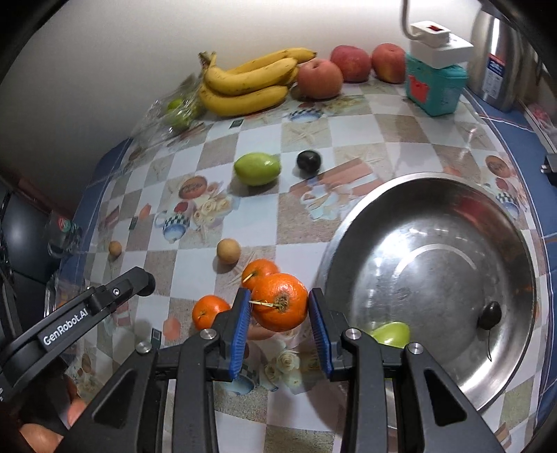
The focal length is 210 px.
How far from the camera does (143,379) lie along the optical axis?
5.1cm

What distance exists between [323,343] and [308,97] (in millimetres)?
358

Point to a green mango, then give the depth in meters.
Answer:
[257,168], 0.224 meters

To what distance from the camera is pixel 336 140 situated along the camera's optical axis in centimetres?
24.4

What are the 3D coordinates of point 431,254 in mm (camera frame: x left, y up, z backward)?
(-148, -14, -166)

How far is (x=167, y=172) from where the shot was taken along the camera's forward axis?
0.327m

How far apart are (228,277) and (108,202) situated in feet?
1.293

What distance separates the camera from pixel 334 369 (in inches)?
2.57

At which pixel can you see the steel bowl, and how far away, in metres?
[448, 325], 0.137 metres

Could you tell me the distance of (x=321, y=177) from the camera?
231mm

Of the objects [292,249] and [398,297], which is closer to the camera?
[398,297]

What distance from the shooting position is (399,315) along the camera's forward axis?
158mm

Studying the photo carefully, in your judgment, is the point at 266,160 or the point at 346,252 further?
the point at 266,160

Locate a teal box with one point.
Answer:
(435,84)

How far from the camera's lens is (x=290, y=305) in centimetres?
12.0

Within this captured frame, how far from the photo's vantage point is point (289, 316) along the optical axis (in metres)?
0.119

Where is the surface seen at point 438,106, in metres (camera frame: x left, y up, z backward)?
(-0.233, 0.193, -0.197)

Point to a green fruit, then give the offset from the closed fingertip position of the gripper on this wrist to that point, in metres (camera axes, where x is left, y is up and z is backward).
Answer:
[392, 334], offset (-0.085, -0.034, -0.003)

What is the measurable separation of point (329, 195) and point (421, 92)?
22.9 cm

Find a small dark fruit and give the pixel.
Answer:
(490, 314)

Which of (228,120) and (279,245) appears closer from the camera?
(279,245)

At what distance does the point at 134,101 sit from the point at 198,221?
484mm

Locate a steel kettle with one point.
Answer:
[498, 59]
